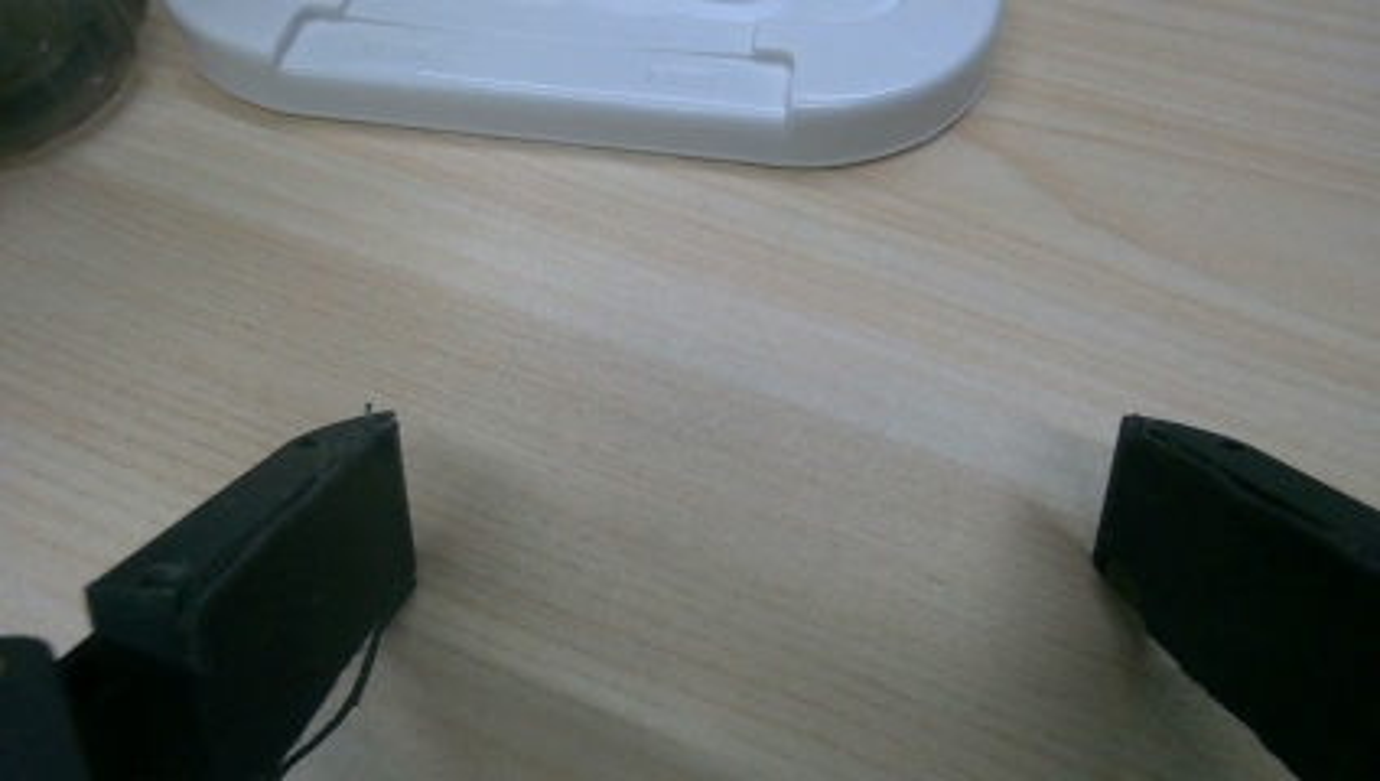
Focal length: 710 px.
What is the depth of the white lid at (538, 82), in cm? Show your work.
Physical span ≈ 14.6 cm
Edges: (219, 82), (984, 82)
Span in pixels = 984 - 219 = 765 px
Depth = focal length * physical span / span in pixels = 710 * 14.6 / 765 = 13.6 cm
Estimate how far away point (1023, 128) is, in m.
0.14
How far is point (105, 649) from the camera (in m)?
0.05
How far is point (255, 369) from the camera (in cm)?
11.2
